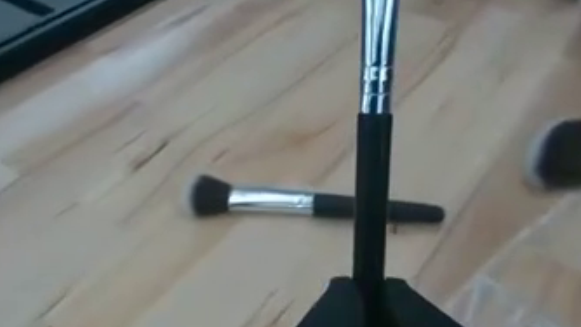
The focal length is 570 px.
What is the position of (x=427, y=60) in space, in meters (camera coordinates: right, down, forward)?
(0.104, -0.078, 0.432)

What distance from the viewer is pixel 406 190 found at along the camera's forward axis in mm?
330

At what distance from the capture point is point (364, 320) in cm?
8.6

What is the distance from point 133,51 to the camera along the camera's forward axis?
458mm

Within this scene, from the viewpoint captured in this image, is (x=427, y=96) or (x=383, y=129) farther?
(x=427, y=96)

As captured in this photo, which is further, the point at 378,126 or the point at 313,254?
the point at 313,254

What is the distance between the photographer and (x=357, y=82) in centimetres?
41.3

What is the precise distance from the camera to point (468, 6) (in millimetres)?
493

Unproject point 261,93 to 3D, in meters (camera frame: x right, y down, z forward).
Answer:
(-0.020, -0.049, 0.409)

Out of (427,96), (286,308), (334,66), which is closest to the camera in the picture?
(286,308)

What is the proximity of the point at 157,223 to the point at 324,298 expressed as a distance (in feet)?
0.78

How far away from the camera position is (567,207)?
12.35 inches

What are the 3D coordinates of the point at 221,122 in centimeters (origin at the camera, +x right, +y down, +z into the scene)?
(-4.5, -2.7, 38.5)

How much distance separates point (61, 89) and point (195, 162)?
0.14 meters

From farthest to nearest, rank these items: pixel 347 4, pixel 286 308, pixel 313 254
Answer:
pixel 347 4
pixel 313 254
pixel 286 308

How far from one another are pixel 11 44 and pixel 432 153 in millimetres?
320

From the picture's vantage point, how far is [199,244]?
30.6 centimetres

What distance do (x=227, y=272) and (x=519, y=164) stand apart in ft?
0.62

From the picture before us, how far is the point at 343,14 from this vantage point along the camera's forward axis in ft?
1.61

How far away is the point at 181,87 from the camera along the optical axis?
1.366 feet

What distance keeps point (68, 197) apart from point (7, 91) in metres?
0.14

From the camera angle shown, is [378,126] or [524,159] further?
[524,159]

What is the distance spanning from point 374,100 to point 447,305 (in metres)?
0.20
